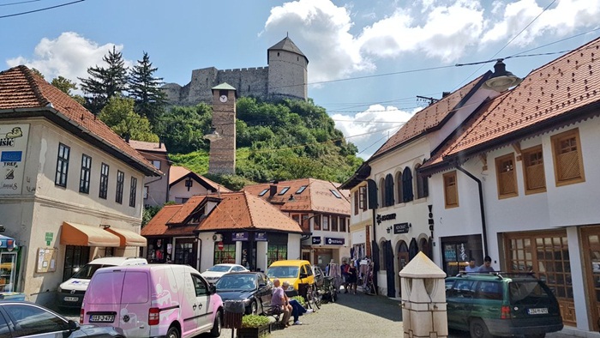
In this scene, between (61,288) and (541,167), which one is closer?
(541,167)

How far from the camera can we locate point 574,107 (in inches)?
409

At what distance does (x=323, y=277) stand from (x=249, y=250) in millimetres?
11784

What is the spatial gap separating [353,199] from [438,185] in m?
13.1

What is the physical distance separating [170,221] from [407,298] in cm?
3257

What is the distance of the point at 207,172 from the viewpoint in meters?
76.6

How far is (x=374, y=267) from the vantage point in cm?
2317

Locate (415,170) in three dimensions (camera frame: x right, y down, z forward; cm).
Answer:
(512, 6, 1914)

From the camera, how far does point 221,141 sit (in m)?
76.4

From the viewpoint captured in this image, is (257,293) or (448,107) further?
(448,107)

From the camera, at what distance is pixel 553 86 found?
43.3ft

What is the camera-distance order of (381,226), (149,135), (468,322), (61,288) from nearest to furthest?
(468,322)
(61,288)
(381,226)
(149,135)

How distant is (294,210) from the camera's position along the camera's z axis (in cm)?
4172

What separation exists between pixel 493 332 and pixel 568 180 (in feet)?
14.3

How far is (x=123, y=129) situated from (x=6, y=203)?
148ft

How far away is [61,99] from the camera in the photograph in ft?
62.0

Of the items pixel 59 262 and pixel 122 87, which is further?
pixel 122 87

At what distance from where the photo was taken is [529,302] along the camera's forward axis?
9.37m

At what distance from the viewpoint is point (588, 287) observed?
34.3ft

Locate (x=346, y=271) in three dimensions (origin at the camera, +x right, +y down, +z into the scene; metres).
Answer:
(2.77, 6.08, 25.58)

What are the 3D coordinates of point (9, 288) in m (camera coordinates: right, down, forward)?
(-9.29, 3.82, 13.77)

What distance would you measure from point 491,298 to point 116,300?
7973mm

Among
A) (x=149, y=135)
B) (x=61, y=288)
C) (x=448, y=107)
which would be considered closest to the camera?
(x=61, y=288)
